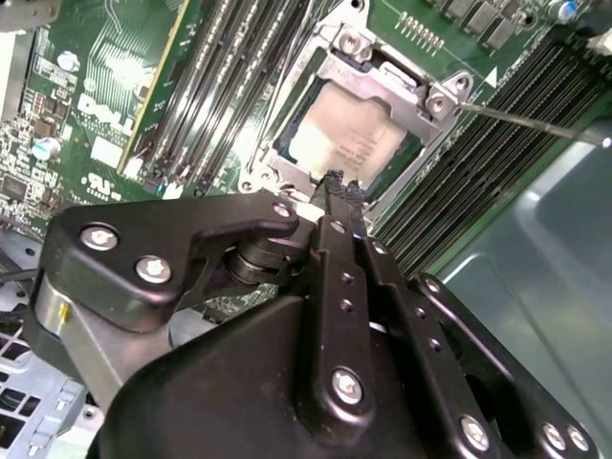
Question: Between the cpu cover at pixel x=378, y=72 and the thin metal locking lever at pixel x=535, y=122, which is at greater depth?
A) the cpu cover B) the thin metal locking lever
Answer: A)

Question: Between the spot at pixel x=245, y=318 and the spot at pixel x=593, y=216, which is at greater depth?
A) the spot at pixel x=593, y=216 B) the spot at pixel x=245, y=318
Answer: A)

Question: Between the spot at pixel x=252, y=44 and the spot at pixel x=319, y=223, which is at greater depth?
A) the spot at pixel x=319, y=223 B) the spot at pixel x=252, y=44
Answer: B)

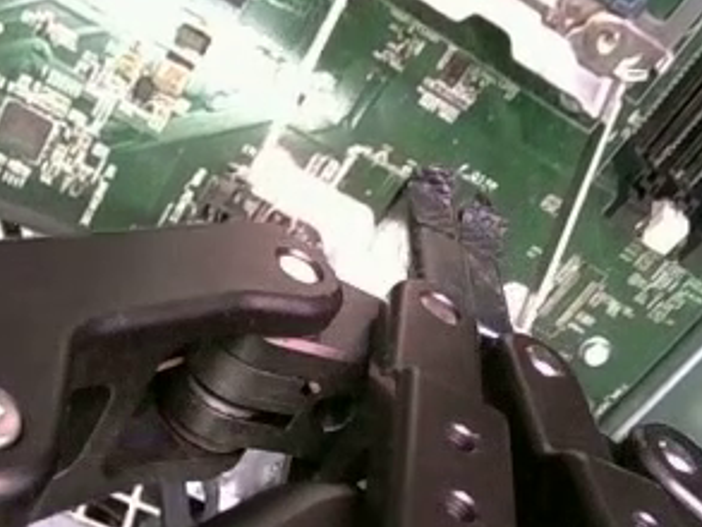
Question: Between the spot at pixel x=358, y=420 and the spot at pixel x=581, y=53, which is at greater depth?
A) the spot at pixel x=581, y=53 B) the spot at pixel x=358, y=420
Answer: A)

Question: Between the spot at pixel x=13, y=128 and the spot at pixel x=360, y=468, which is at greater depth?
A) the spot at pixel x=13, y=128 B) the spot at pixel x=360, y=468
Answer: A)

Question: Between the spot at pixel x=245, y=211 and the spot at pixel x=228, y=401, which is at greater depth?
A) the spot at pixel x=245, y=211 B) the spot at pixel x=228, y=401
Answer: A)

